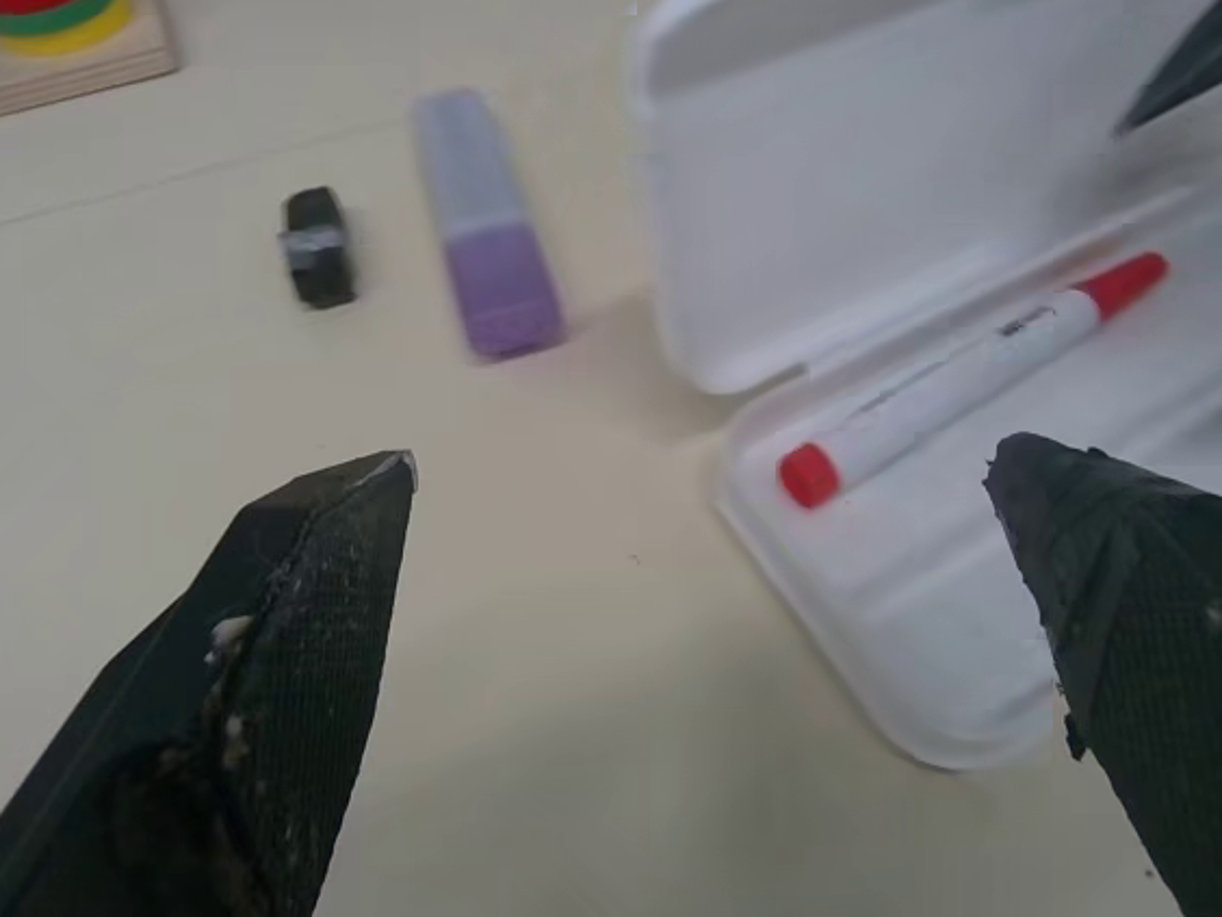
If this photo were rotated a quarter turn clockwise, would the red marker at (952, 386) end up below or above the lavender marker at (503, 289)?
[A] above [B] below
B
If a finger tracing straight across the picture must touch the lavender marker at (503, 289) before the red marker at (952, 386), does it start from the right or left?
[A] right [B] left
B
